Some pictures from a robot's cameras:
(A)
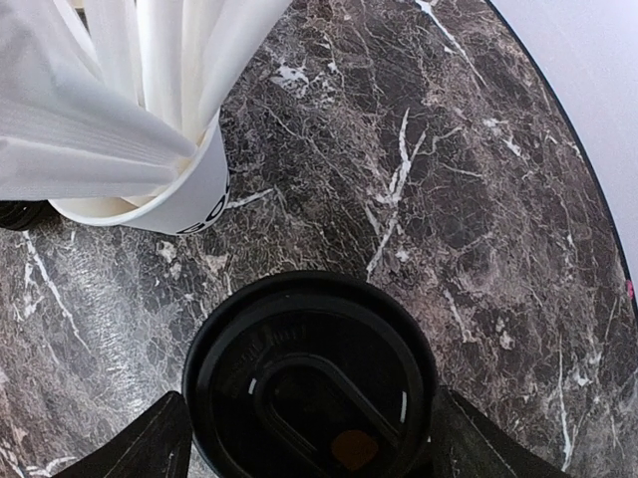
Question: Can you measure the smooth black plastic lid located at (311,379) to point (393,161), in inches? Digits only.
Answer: 7.1

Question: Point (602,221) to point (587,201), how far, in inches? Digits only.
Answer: 1.1

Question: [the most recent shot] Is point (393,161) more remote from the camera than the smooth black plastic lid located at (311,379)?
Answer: yes

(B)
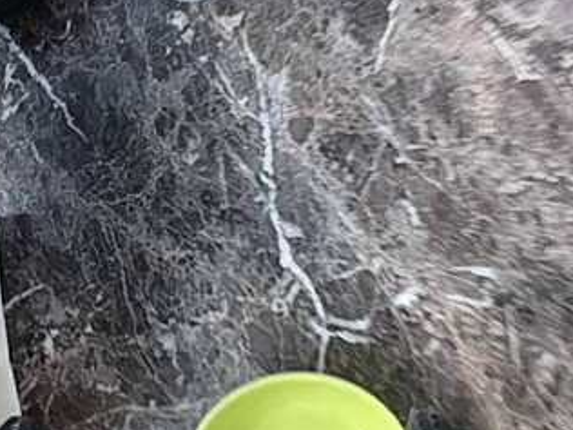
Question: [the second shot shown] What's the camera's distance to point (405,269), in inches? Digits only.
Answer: 13.4

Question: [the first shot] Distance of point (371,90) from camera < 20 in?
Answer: yes

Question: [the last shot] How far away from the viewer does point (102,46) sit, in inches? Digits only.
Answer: 15.4

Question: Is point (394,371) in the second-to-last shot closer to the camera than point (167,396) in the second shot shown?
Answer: yes

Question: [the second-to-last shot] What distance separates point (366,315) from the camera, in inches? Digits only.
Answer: 4.0

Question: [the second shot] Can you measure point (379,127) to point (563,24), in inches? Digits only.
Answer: 5.2

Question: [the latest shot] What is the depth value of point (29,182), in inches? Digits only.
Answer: 15.2

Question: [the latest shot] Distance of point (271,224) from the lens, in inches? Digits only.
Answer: 14.0

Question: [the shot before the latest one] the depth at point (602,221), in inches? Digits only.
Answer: 9.7

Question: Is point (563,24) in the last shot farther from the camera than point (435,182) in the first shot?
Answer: yes

